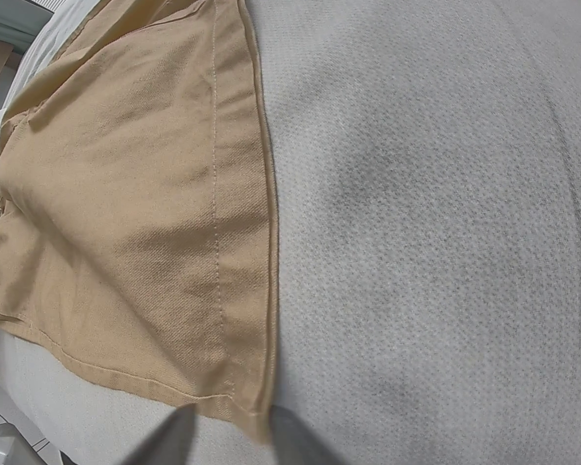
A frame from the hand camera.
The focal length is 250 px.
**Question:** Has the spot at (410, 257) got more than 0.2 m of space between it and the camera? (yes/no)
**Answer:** no

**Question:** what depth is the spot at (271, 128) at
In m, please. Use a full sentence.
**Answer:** The distance between the lens and the spot at (271, 128) is 0.101 m.

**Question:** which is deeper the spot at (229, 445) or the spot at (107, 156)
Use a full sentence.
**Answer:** Between the spot at (229, 445) and the spot at (107, 156), the greater distance from the camera belongs to the spot at (107, 156).

